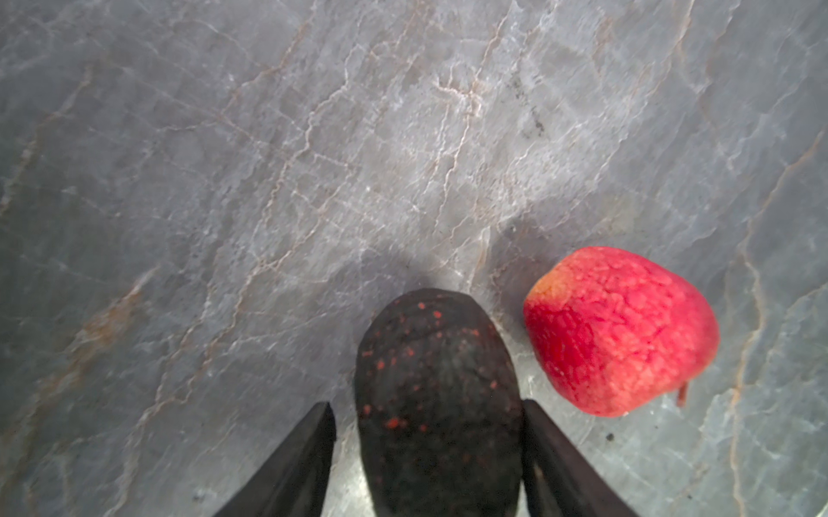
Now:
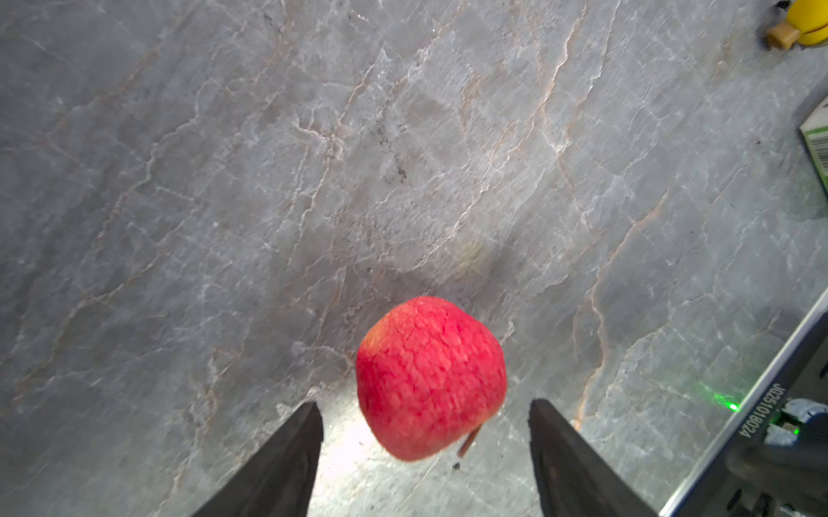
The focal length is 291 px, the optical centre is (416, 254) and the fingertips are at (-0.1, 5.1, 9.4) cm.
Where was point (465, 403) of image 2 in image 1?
[698, 343]
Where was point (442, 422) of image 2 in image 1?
[676, 364]
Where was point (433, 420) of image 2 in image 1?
[665, 362]
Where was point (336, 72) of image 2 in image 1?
[471, 27]
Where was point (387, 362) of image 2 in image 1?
[588, 307]
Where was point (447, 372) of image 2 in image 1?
[671, 310]
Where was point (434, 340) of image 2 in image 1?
[642, 280]
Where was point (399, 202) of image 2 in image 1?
[538, 157]
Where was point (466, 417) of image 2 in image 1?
[700, 358]
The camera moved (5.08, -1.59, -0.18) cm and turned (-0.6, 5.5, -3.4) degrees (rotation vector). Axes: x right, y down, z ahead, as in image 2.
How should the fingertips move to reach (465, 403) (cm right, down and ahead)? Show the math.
Match in image 1: (698, 343)
Lens distortion: small
Corrected for the turn = (698, 343) rotated by (0.6, -5.5, 3.4) degrees = (643, 347)
Disparity in x = 643 - 465 = 178 px
Pixels from centre = 643 - 416 = 227 px
Depth = (focal length × move right - pixels from centre × move ahead) / disparity = (291 × 5.08 - 227 × (-0.18)) / 178 = (1478.28 - (-40.86)) / 178 = 1519.14 / 178 = 8.5 cm
Right of the camera ≈ 1.5 cm
Down from the camera ≈ 4.1 cm
From the fingertips = (right, down, depth) - fingertips = (1.5, 4.1, 8.5) - (-0.1, 5.1, 9.4) = (1.6, -1.0, -0.9) cm
Between the fingers? maybe
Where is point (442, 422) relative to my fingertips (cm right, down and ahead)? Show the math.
Match in image 1: (676, 364)
Lens distortion: small
Corrected for the turn = (676, 364) rotated by (0.6, -5.5, 3.4) degrees = (623, 366)
Disparity in x = 623 - 442 = 181 px
Pixels from centre = 623 - 416 = 207 px
Depth = (focal length × move right - pixels from centre × move ahead) / disparity = (291 × 5.08 - 207 × (-0.18)) / 181 = (1478.28 - (-37.26)) / 181 = 1515.54 / 181 = 8.4 cm
Right of the camera ≈ 0.8 cm
Down from the camera ≈ 4.5 cm
From the fingertips = (right, down, depth) - fingertips = (0.8, 4.5, 8.4) - (-0.1, 5.1, 9.4) = (0.9, -0.6, -1.0) cm
Between the fingers? yes
